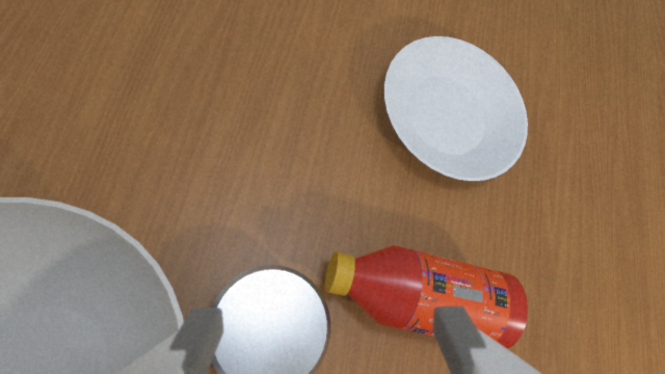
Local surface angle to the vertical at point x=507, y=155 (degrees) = 53
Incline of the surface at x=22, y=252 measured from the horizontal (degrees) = 50
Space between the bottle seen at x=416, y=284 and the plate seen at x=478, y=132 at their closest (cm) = 7.5
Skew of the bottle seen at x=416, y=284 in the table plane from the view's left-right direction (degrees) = 11
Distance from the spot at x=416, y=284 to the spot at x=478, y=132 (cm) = 19.7
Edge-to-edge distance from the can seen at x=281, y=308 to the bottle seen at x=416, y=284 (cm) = 0.4
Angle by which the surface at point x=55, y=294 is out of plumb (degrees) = 74
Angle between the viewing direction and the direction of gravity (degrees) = 23
